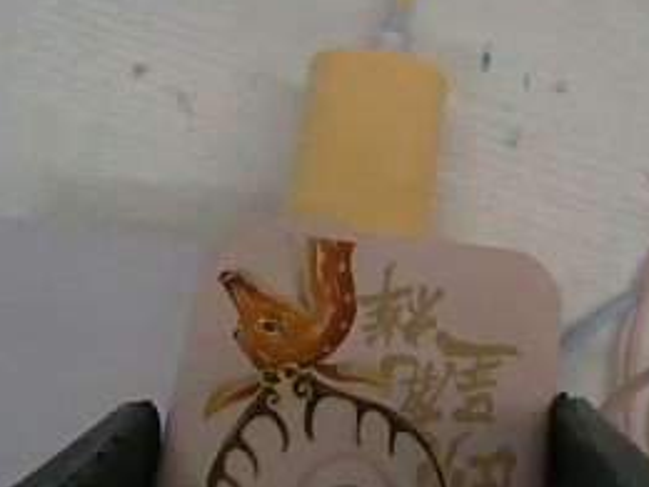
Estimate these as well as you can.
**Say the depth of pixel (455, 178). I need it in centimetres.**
22.1 centimetres

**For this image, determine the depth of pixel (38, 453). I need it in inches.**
8.1 inches

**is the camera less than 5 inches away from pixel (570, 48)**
No

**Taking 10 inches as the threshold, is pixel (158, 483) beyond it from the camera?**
No

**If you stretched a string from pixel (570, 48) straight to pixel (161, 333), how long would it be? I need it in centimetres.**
11.1 centimetres

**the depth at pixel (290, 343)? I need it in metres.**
0.139 metres

